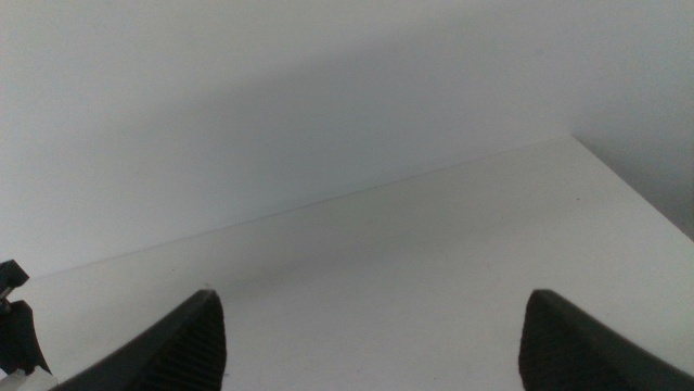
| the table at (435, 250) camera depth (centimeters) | 48.1 |
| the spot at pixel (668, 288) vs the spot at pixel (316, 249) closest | spot at pixel (668, 288) |
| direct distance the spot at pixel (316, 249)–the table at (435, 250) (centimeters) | 14.2 |
